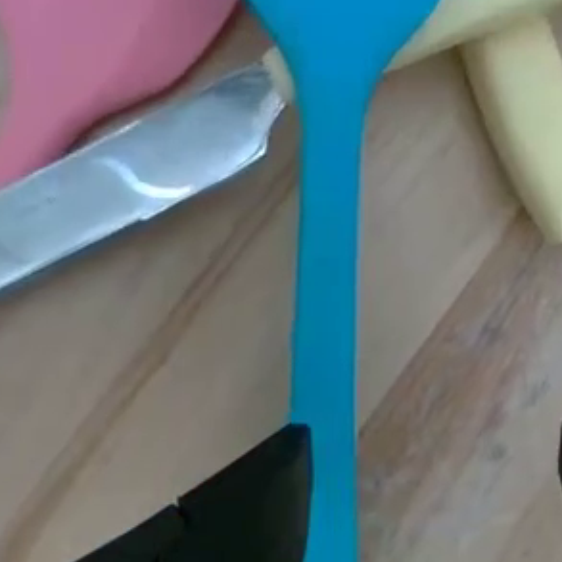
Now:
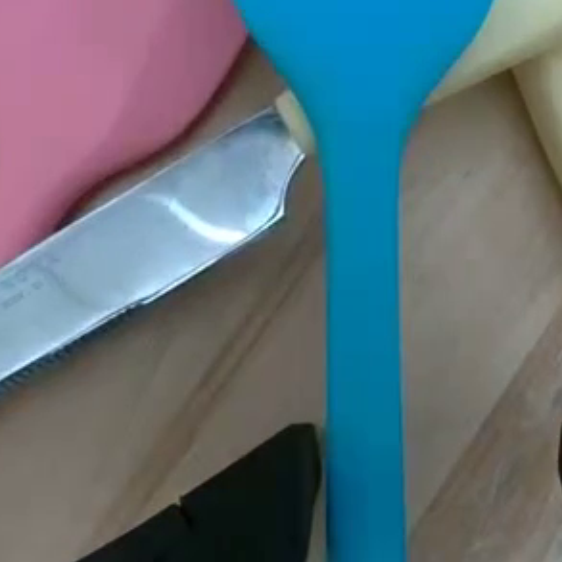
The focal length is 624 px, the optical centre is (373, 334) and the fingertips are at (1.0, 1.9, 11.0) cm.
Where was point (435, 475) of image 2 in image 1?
[379, 390]
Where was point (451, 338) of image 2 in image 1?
[399, 273]
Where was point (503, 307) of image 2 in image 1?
[443, 248]
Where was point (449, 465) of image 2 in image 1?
[391, 381]
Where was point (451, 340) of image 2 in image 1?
[399, 275]
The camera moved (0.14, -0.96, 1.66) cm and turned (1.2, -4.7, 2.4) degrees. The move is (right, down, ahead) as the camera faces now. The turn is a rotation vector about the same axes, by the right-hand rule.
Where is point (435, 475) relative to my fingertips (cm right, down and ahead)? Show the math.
Match in image 1: (379, 390)
Lens distortion: small
Corrected for the turn = (379, 390) rotated by (-1.2, 4.7, -2.4) degrees = (433, 402)
Shift in y = 402 - 475 = -73 px
Pixels from centre = 402 - 334 = 68 px
Depth = (focal length × move down - pixels from centre × move ahead) / shift = (624 × (-0.96) - 68 × 1.66) / (-73) = (-599.04 - 112.88) / (-73) = -711.92 / (-73) = 9.8 cm
Right of the camera = (x - centre x) × depth / focal length = (435 - 373) × 9.8 / 624 = 1.0 cm
Down from the camera = (y - centre y) × depth / focal length = (475 - 334) × 9.8 / 624 = 2.2 cm
Offset = (right, down, depth) - fingertips = (1.0, 2.2, 9.8) - (1.0, 1.9, 11.0) = (0.0, 0.3, -1.2) cm
Between the fingers? yes
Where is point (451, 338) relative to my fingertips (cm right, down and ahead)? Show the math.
Match in image 1: (399, 273)
Lens distortion: small
Corrected for the turn = (399, 273) rotated by (-1.2, 4.7, -2.4) degrees = (448, 284)
Shift in y = 284 - 338 = -54 px
Pixels from centre = 284 - 334 = -50 px
Depth = (focal length × move down - pixels from centre × move ahead) / shift = (624 × (-0.96) - (-50) × 1.66) / (-54) = (-599.04 - (-83)) / (-54) = -516.04 / (-54) = 9.6 cm
Right of the camera = (x - centre x) × depth / focal length = (451 - 373) × 9.6 / 624 = 1.2 cm
Down from the camera = (y - centre y) × depth / focal length = (338 - 334) × 9.6 / 624 = 0.1 cm
Offset = (right, down, depth) - fingertips = (1.2, 0.1, 9.6) - (1.0, 1.9, 11.0) = (0.2, -1.8, -1.4) cm
Between the fingers? no
